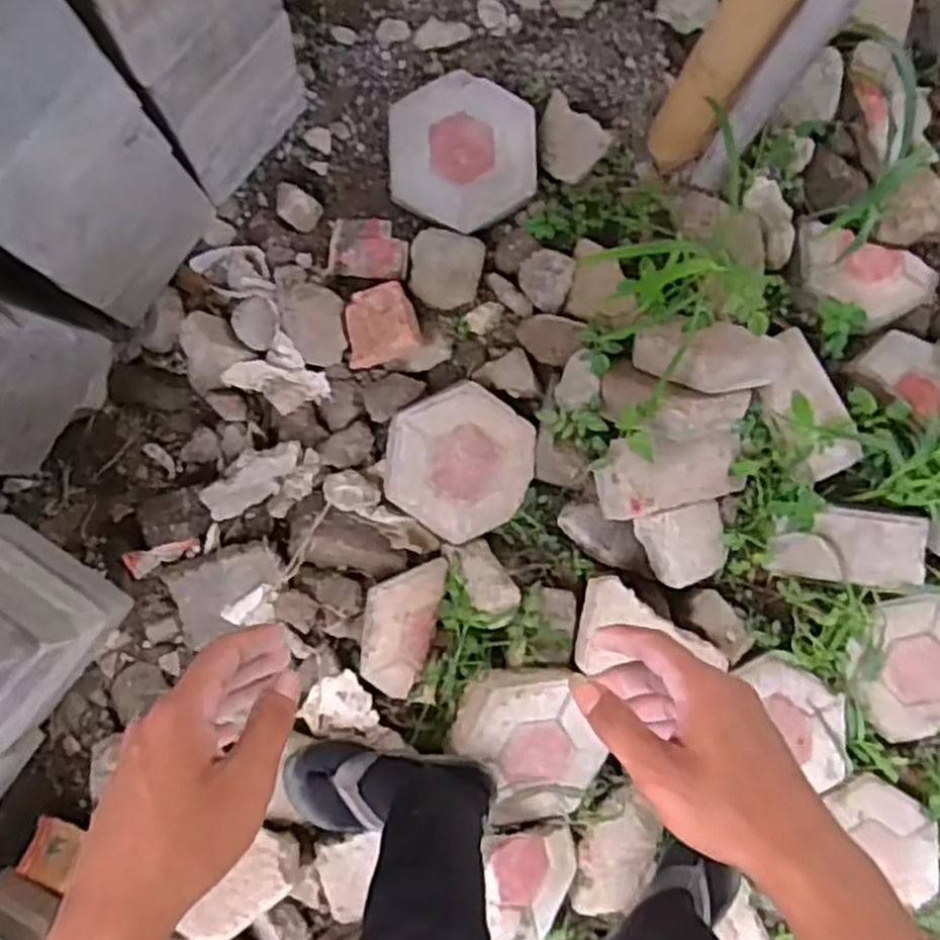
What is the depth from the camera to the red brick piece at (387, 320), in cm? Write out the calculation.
Opposite edges: (383, 283), (383, 365)
Real size across the view ≈ 11.2 cm
Size in the image = 365 − 283 = 82 px
Focal length ≈ 800 px
Distance = focal length × real size ÷ size in the image = 800 × 11.2 ÷ 82 = 109.3 cm
